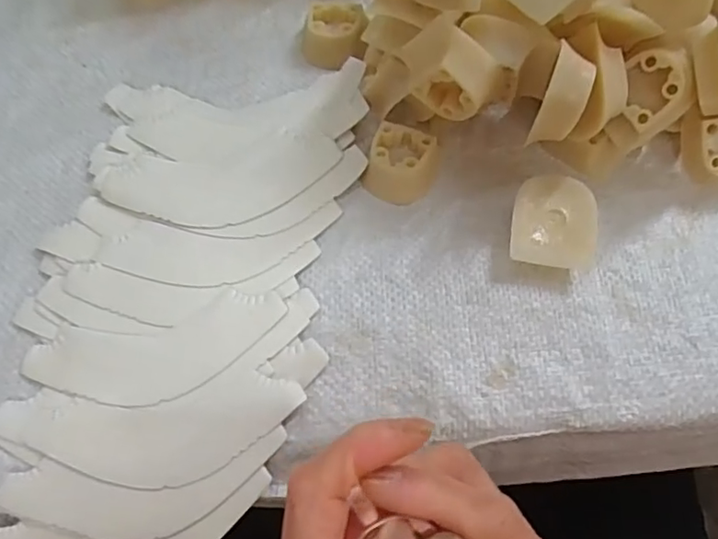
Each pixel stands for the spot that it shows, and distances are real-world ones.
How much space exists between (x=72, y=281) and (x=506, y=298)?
0.21 metres

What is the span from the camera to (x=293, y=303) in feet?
0.86

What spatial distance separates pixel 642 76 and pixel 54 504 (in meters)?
0.32

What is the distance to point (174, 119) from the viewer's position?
311 millimetres

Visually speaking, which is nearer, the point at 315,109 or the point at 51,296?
the point at 51,296

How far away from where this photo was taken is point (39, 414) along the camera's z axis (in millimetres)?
250

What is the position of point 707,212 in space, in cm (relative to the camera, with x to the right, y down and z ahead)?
(17.9, -2.9, 27.9)

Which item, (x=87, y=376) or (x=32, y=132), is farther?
(x=32, y=132)

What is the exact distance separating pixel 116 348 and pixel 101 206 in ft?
0.25

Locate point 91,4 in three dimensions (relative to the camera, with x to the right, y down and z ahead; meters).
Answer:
(-0.163, -0.162, 0.355)

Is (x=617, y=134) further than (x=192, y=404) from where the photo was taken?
Yes

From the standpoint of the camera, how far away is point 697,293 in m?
0.26

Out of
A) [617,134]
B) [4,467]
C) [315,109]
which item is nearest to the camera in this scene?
[4,467]

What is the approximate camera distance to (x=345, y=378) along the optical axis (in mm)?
253

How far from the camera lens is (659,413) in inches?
9.50

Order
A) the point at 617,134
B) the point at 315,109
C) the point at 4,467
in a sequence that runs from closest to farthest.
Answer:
the point at 4,467
the point at 617,134
the point at 315,109

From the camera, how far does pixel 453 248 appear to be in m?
0.28

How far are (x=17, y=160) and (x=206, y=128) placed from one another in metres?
0.10

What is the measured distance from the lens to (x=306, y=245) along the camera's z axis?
0.916 ft

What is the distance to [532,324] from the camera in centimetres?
25.9

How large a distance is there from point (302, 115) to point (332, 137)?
0.02 m

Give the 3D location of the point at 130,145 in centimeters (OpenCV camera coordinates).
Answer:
(-12.1, -6.6, 30.6)

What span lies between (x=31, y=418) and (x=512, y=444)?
0.21 m
